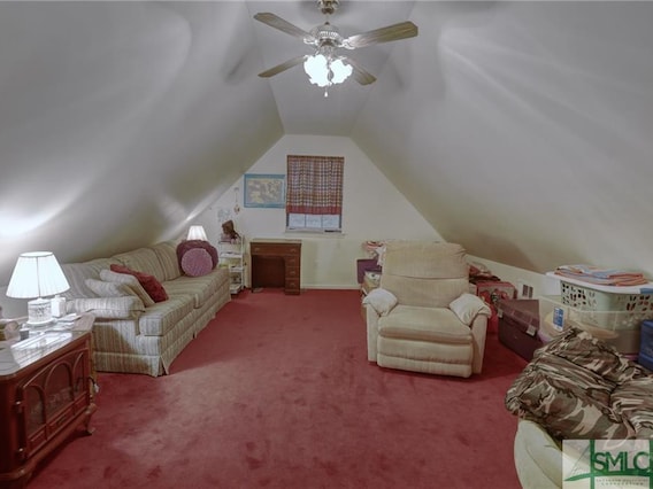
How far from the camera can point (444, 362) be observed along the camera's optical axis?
8.75ft

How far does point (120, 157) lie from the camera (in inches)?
88.8

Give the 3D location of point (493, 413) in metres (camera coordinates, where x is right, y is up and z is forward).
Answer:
(1.09, -1.11, 2.25)

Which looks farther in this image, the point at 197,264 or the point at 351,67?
the point at 197,264

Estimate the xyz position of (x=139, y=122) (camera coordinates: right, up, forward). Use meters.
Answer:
(-1.20, 0.79, 2.12)

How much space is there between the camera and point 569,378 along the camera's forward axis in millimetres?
1371

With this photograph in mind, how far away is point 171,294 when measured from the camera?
3.34 m

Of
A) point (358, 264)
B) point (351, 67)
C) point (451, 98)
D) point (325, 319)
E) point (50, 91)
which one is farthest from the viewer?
point (358, 264)

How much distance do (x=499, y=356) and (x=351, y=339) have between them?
135 cm

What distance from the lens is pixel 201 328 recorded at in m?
3.52

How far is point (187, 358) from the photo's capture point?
2.88 m

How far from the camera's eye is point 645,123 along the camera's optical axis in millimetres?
1458

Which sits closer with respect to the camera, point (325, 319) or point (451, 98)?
point (451, 98)

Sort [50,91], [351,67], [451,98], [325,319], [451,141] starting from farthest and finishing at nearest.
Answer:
[325,319] → [451,141] → [451,98] → [351,67] → [50,91]

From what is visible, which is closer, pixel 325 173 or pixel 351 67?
pixel 351 67

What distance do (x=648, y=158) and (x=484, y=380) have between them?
183 centimetres

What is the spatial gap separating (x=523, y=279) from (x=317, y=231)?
113 inches

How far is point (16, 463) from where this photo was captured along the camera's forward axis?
1.43m

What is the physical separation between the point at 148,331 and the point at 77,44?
1970mm

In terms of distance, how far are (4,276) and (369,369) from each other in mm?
2760

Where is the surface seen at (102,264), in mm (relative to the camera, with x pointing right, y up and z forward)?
(-2106, -190, 3079)

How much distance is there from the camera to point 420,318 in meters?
2.76

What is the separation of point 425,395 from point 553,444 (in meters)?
1.25
